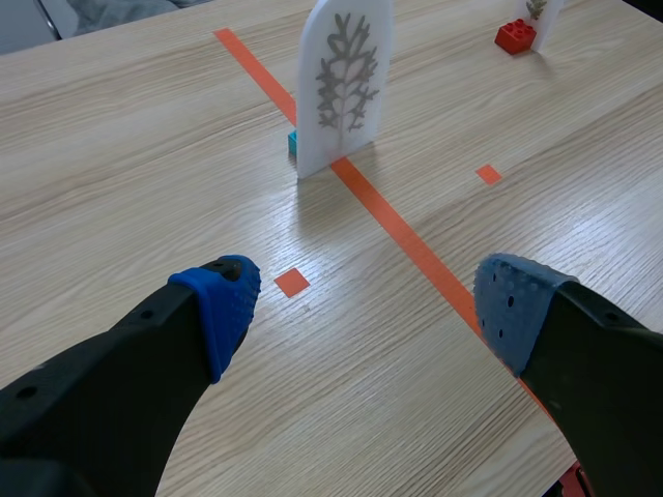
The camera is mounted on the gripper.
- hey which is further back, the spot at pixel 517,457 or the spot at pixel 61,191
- the spot at pixel 61,191
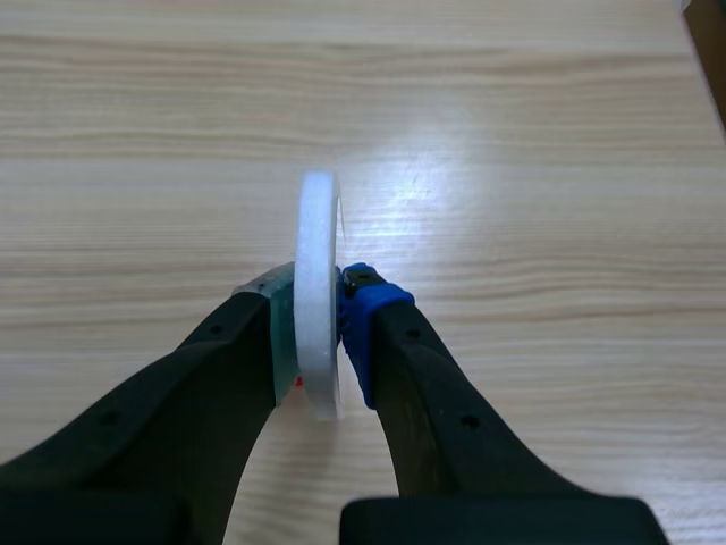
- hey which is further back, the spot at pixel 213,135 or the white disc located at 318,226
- the spot at pixel 213,135
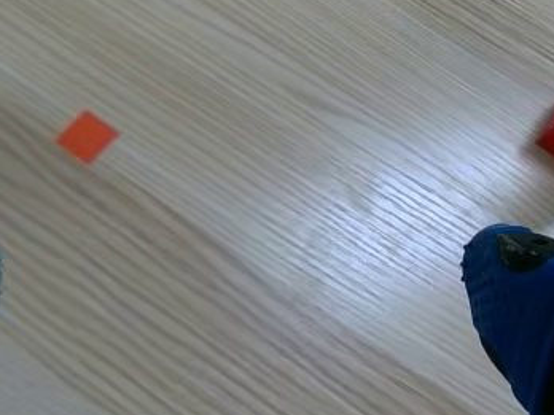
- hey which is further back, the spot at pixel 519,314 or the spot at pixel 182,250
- the spot at pixel 182,250
